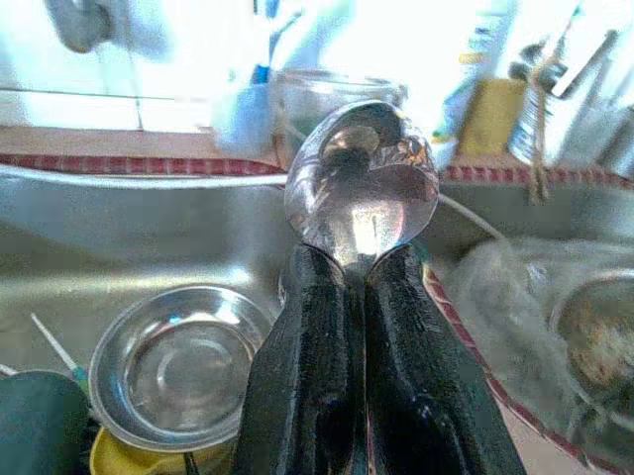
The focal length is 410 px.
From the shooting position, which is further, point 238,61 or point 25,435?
point 238,61

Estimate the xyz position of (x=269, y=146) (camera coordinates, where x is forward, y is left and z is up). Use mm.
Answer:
(427, 55, 93)

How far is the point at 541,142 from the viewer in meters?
0.481

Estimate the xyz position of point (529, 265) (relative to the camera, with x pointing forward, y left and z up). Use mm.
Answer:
(481, -250, -39)

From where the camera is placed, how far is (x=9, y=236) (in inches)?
15.32

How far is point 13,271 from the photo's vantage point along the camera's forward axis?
40.8cm

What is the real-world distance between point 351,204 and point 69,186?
36.3cm

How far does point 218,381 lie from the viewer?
33.1 cm

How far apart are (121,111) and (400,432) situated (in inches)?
17.96

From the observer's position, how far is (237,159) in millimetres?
417

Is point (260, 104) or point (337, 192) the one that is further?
point (260, 104)

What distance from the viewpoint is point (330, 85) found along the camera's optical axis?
1.164ft

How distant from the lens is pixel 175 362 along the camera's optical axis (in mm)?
336

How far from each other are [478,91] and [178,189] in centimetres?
35.1

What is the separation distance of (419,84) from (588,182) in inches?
11.47

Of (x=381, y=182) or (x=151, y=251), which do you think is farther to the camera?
(x=151, y=251)

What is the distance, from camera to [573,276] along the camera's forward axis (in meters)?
0.470

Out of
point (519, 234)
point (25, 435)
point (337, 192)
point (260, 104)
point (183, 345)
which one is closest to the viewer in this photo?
point (337, 192)

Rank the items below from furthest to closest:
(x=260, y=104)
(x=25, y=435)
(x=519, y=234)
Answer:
(x=519, y=234) → (x=260, y=104) → (x=25, y=435)

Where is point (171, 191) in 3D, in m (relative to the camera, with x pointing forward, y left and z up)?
(0.392, 0.148, 0.042)

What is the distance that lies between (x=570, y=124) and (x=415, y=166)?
1.521 ft

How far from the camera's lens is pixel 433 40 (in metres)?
0.362

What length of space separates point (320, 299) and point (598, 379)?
50.6 centimetres
